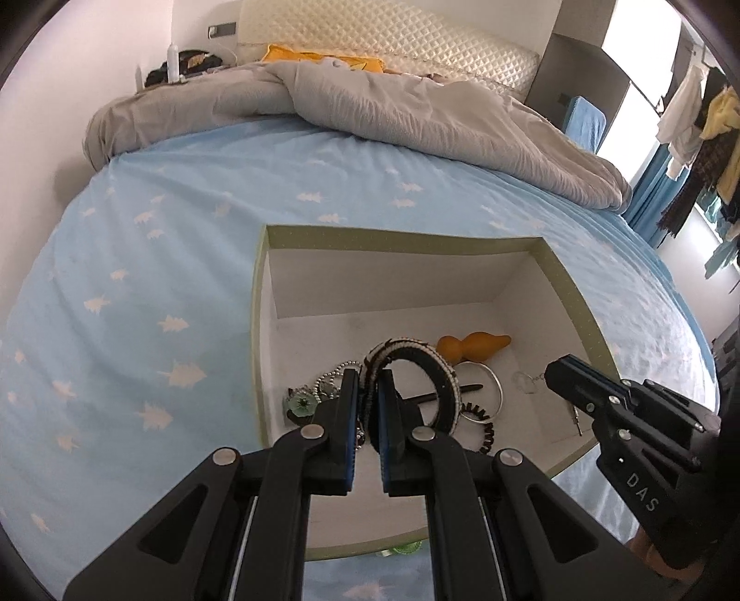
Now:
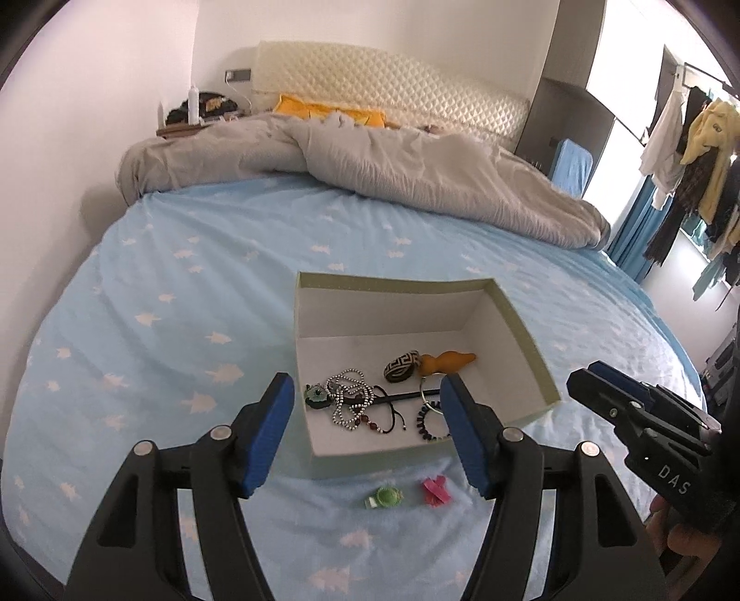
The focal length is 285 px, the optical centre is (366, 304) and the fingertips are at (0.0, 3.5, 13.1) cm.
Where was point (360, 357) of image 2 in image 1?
[362, 344]
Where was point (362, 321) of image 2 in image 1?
[362, 292]
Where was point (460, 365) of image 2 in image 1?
[492, 351]
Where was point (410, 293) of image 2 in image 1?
[426, 254]
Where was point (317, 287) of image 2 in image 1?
[295, 248]
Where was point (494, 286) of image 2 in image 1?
[543, 247]
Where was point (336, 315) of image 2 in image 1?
[325, 285]
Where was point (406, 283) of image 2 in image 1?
[419, 237]
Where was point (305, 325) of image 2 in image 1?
[281, 301]
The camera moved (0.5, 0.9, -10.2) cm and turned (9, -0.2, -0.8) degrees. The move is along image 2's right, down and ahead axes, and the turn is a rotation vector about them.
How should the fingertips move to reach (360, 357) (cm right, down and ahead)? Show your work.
In image 1: (362, 344)
Lens distortion: small
Corrected for the turn = (362, 344) rotated by (-9, 0.2, 0.8) degrees = (362, 391)
Parallax in y = 391 − 357 = 34 px
Pixels from centre = 391 − 304 = 87 px
Depth = (focal length × move down − pixels from centre × move ahead) / parallax = (285 × 0.9 − 87 × (-10.2)) / 34 = (256.5 − (-887.4)) / 34 = 1143.9 / 34 = 33.6 cm
Right of the camera = (x − centre x) × depth / focal length = (360 − 366) × 33.6 / 285 = -0.7 cm
Down from the camera = (y − centre y) × depth / focal length = (357 − 304) × 33.6 / 285 = 6.2 cm
Offset = (right, down, depth) − fingertips = (-0.7, 6.2, 33.6) − (0.0, 3.5, 13.1) = (-0.7, 2.7, 20.5) cm
Between the fingers? no
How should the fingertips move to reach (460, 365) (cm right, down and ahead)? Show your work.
In image 1: (492, 351)
Lens distortion: too large to triangulate
Depth ≈ 34.6 cm
Right of the camera ≈ 12.2 cm
Down from the camera ≈ 7.8 cm
Offset = (right, down, depth) − fingertips = (12.2, 7.8, 34.6) − (0.0, 3.5, 13.1) = (12.2, 4.3, 21.5) cm
Between the fingers? no
